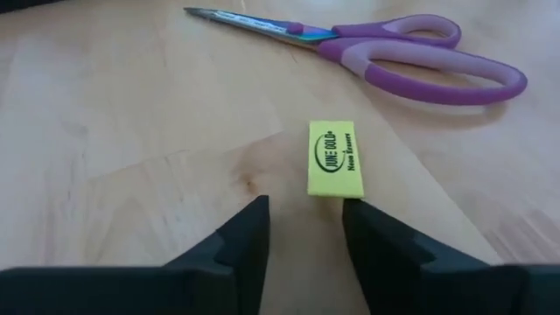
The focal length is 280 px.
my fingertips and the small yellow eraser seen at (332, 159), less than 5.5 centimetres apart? yes
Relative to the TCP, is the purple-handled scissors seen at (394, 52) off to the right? yes
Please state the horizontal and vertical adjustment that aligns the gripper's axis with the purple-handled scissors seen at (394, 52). right: 43 millimetres; up: 58 millimetres
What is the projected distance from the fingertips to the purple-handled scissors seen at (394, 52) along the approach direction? 48 millimetres
